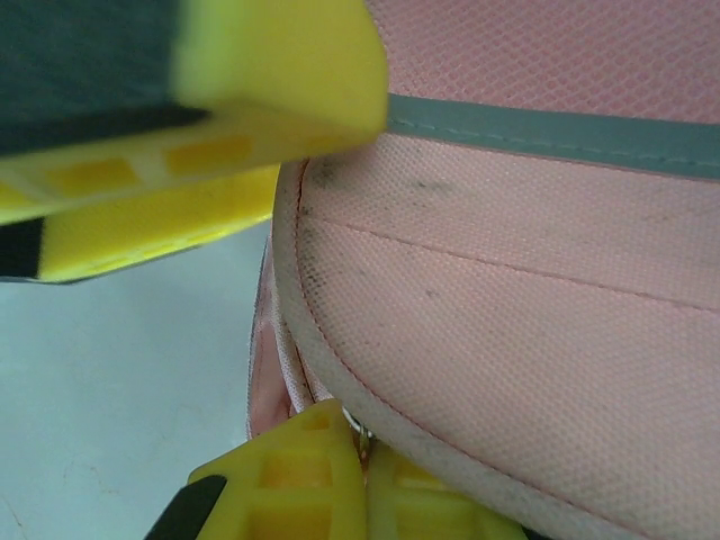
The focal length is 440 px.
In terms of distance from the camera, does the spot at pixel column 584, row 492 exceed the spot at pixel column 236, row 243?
No.

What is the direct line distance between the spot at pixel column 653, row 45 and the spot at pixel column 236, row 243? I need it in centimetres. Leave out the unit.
19.9

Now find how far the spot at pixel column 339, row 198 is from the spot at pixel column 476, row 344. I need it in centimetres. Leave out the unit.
3.4

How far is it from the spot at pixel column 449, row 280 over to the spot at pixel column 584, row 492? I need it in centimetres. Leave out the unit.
3.4

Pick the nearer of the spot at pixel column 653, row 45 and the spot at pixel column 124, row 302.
spot at pixel column 653, row 45

